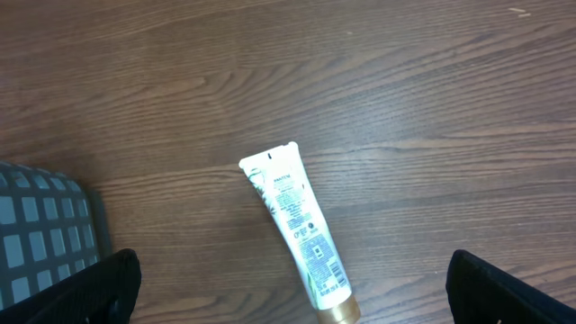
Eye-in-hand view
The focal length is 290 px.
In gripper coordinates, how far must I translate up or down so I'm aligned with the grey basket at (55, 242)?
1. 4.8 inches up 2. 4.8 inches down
2
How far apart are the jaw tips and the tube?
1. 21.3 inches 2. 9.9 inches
2
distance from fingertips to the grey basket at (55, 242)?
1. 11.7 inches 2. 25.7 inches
1
